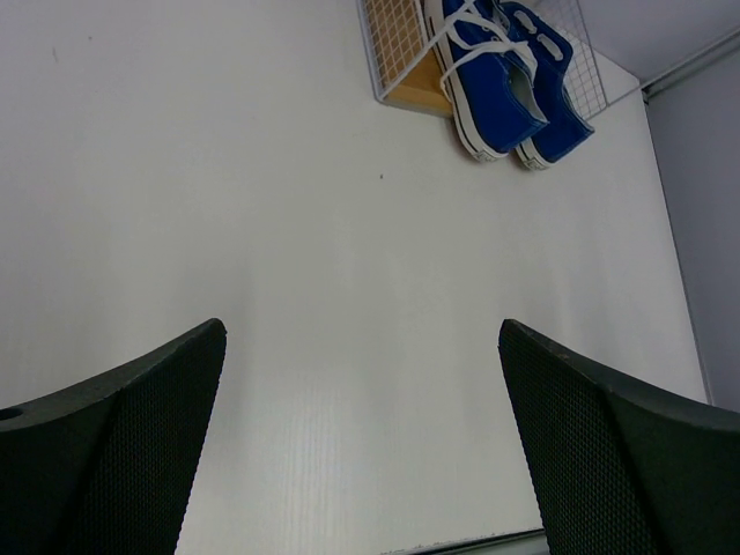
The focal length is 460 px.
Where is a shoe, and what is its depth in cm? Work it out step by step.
Location: (489, 69)
Endpoints: (440, 84), (536, 61)
Size in pixels = sqrt((536 - 440)**2 + (84 - 61)**2) = 99 px
Physical size ~ 10.0 cm
Depth = focal length * physical size / size in pixels = 460 * 10.0 / 99 = 46.5 cm
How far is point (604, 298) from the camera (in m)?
0.579
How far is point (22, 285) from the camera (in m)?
0.263
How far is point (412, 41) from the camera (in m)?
0.465
